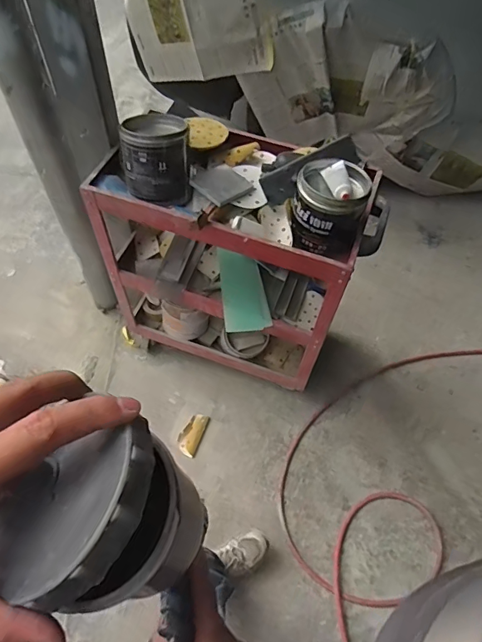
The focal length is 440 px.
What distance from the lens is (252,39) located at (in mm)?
1535

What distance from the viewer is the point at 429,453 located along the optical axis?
1.439 m

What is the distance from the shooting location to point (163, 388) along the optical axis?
157.6cm

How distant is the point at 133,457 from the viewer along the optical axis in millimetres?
207

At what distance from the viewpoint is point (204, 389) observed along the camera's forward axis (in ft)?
5.135

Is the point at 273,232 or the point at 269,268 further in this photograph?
the point at 269,268

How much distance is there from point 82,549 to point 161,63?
6.298ft

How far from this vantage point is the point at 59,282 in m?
1.863

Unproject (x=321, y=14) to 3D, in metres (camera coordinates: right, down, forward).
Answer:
(0.266, -1.012, 1.437)

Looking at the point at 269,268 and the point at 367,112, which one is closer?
the point at 269,268

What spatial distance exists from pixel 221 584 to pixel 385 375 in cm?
89.0

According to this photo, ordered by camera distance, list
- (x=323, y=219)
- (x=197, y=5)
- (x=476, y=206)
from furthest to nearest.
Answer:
(x=476, y=206), (x=197, y=5), (x=323, y=219)

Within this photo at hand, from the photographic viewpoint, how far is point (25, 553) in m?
0.202

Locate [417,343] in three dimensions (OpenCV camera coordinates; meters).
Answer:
(0.670, 0.086, 1.651)

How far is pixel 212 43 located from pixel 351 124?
0.614 metres

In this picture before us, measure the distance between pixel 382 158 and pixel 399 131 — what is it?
0.413 ft

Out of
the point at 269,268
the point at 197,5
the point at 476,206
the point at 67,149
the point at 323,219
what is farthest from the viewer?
the point at 476,206

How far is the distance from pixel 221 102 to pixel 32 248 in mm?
1047

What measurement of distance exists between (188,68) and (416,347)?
137.0 cm

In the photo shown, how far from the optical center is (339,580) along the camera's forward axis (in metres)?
1.238

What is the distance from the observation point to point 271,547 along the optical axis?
1.298 metres

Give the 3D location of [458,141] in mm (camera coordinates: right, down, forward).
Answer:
(884, -730, 1765)
